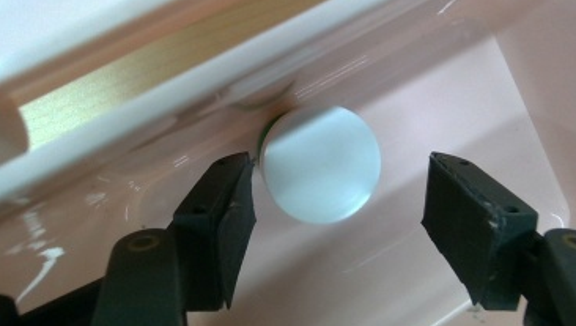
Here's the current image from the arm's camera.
(1) dist the wall near (526, 14) to point (313, 192)?
A. 5 cm
B. 14 cm
C. 8 cm
D. 3 cm
Solution: B.
(2) How much farther away does the wall near (526, 14) sit than point (313, 192)?
A. 3 cm
B. 4 cm
Solution: B.
(3) dist point (293, 95) to point (356, 59)?
A. 2 cm
B. 8 cm
C. 17 cm
D. 4 cm
Solution: D.
